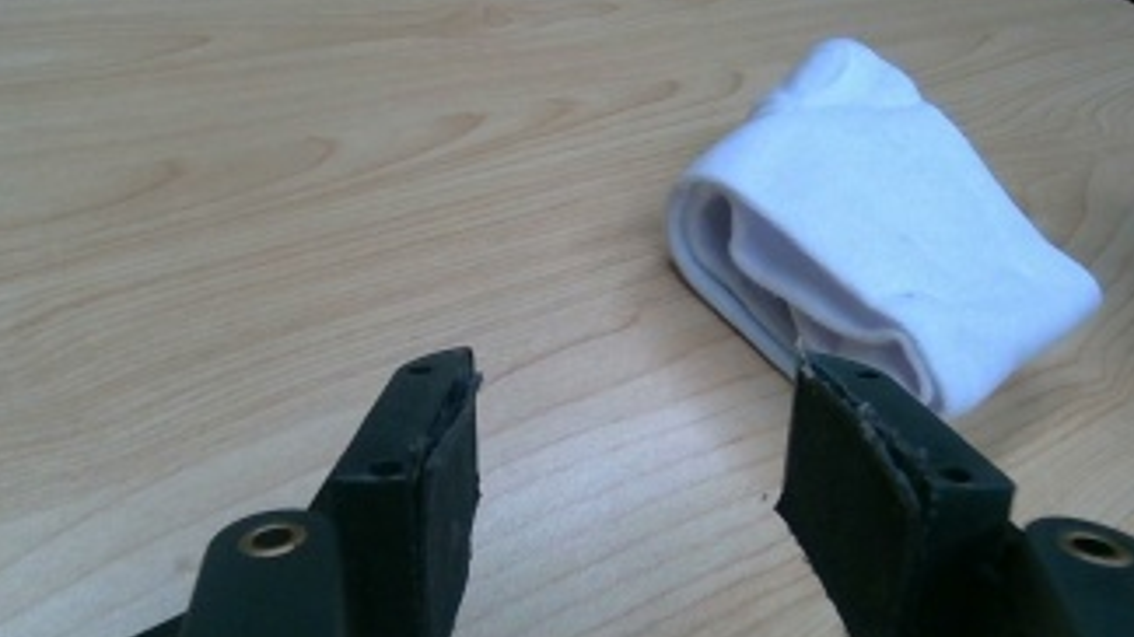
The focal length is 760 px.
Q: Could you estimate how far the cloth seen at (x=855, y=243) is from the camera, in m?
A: 0.181 meters
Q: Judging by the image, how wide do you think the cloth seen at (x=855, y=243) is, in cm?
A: 9.1 centimeters
